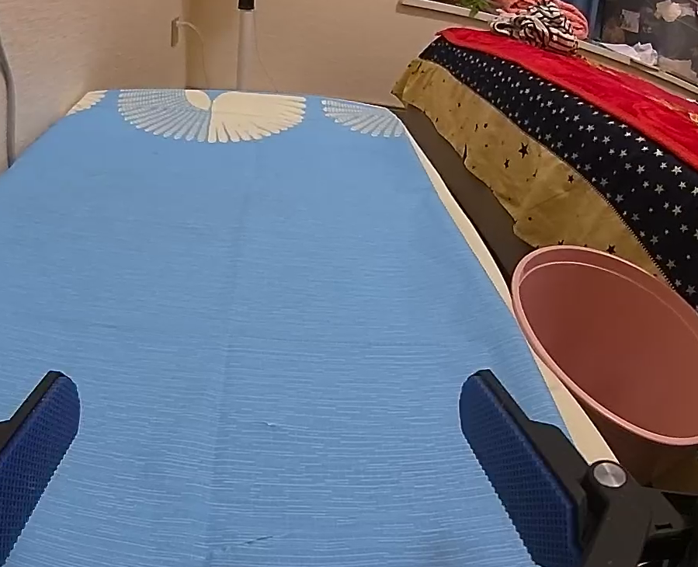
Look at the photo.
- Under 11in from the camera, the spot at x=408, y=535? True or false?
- true
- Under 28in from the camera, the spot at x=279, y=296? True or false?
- true
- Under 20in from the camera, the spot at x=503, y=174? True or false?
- false
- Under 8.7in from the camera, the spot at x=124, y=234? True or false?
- false
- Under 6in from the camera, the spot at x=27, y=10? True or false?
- false
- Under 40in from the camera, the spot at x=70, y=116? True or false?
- true
